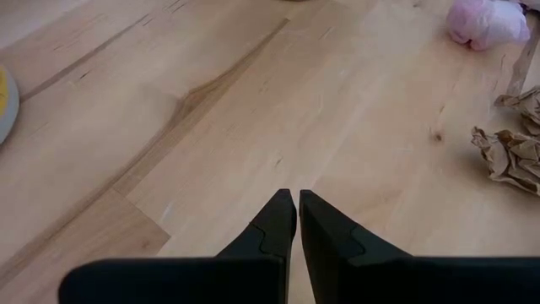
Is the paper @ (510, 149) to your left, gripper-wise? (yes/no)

No.

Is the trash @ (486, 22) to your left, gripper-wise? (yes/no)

No.

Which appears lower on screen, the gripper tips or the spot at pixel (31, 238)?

The spot at pixel (31, 238) is lower in the image.

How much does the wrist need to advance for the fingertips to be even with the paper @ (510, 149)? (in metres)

Approx. 0.053 metres.

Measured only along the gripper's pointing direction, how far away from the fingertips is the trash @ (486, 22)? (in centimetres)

12.5 centimetres ahead.

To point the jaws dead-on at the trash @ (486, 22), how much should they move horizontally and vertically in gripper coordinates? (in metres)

Move 0.147 metres to the right and 0.079 metres up.

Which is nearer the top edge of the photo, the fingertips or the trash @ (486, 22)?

The trash @ (486, 22) is nearer the top of the photo than the fingertips.

